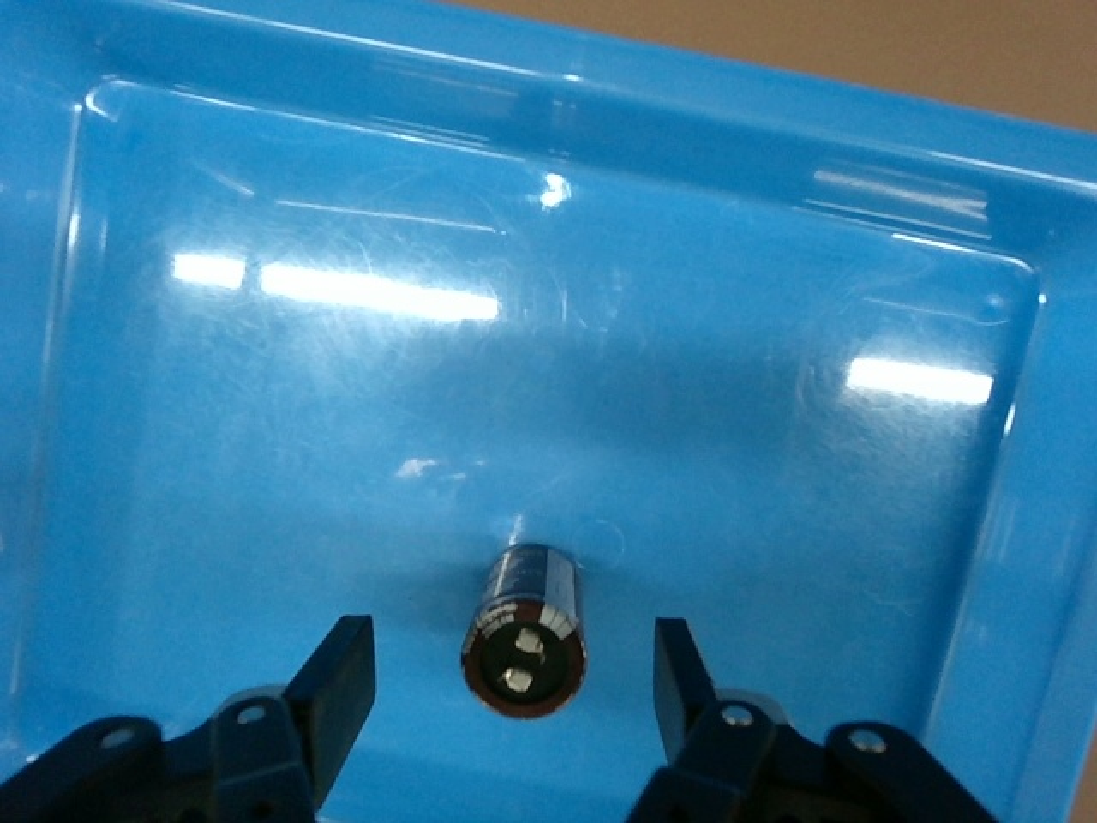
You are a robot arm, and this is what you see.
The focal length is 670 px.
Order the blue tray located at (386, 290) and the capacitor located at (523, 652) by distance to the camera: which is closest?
the capacitor
